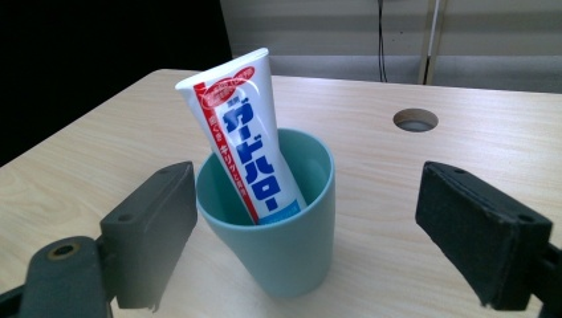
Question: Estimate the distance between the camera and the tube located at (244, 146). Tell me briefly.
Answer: It's 17.8 cm away.

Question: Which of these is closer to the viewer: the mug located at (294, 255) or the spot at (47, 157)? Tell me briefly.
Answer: The mug located at (294, 255) is in front.

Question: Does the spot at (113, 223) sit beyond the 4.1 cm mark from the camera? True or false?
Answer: true

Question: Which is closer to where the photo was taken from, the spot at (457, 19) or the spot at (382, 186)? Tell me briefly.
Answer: The closer one is the spot at (382, 186).

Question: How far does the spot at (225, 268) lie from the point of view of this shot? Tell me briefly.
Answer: Looks like 24.3 cm.

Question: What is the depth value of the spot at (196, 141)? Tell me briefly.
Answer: Somewhere near 39.6 cm.

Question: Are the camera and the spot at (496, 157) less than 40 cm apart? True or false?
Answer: true

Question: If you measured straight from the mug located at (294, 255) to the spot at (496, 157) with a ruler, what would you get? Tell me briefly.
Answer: It comes to 23.9 cm.

